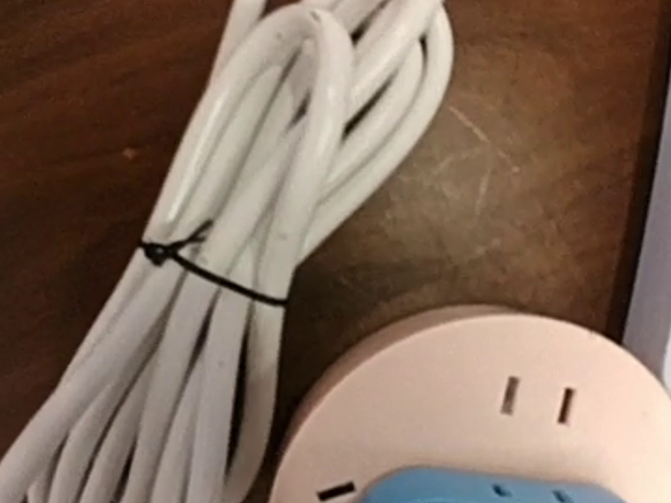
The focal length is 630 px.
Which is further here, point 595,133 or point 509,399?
point 595,133

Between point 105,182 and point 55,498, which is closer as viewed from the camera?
point 55,498

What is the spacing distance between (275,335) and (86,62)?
0.087 meters

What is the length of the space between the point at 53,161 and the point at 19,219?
0.055 ft

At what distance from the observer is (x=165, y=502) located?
11.6 centimetres

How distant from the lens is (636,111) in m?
0.152

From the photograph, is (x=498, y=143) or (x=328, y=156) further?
(x=498, y=143)

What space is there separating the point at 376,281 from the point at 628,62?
0.091 m

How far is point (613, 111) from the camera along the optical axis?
15.2 cm

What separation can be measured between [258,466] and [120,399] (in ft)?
0.115

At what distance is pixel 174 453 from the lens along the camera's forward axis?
11.8cm

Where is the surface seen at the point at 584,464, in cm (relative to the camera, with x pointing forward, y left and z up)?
(11.9, -5.2, -4.4)

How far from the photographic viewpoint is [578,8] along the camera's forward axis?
153 millimetres

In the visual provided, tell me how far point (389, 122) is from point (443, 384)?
0.059 m

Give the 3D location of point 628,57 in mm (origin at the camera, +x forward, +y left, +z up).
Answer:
(153, -77, 55)

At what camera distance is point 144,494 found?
0.122 metres

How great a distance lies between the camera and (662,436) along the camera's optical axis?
0.390 feet

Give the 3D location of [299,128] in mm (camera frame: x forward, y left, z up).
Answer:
(119, 7, 24)

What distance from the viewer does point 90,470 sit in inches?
4.99

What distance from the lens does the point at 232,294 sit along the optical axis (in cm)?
12.5

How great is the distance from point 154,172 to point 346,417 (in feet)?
0.249
